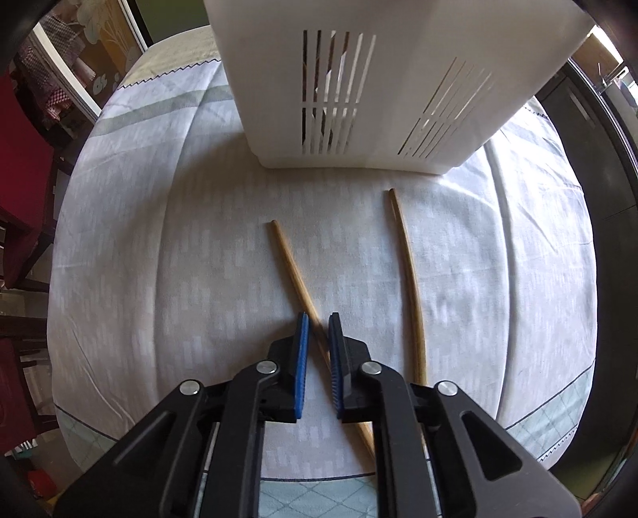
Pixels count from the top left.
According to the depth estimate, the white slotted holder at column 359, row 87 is 7.7 centimetres from the camera.
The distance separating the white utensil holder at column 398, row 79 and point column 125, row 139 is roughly 21.7 centimetres.
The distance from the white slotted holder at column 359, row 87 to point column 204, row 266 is 12.1 centimetres.
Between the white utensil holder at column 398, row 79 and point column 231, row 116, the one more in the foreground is the white utensil holder at column 398, row 79.
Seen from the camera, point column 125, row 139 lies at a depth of 14.6 centimetres.
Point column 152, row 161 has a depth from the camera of 14.3 centimetres.
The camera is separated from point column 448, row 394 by 6.2 centimetres.
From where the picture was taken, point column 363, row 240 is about 13.9 centimetres away.
